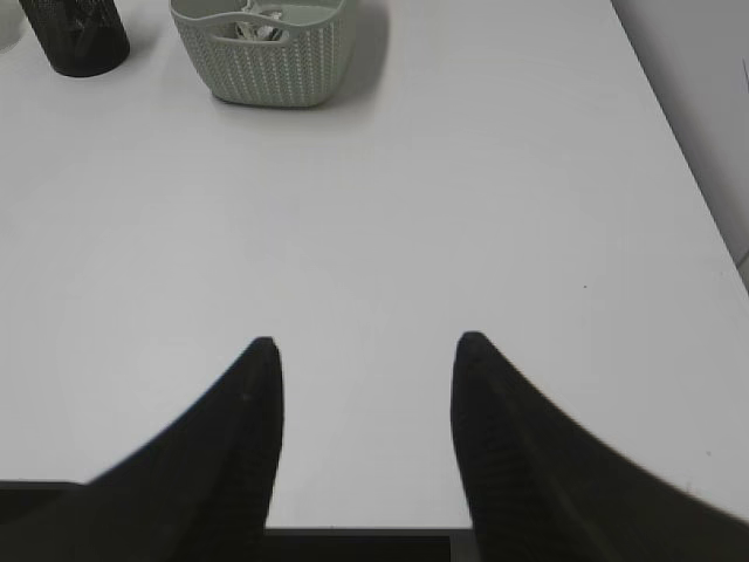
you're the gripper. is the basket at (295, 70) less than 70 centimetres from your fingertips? yes
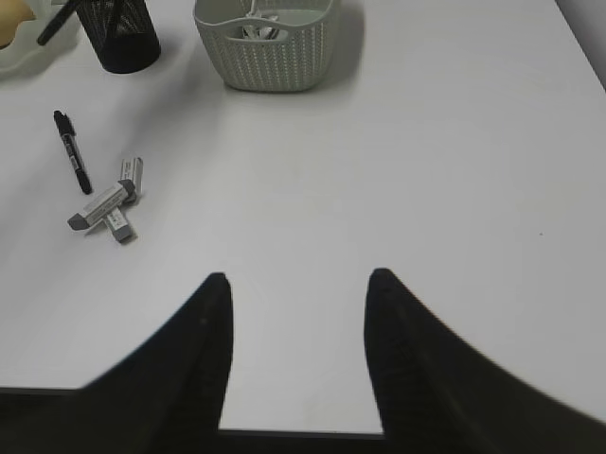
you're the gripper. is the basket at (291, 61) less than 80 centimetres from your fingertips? yes
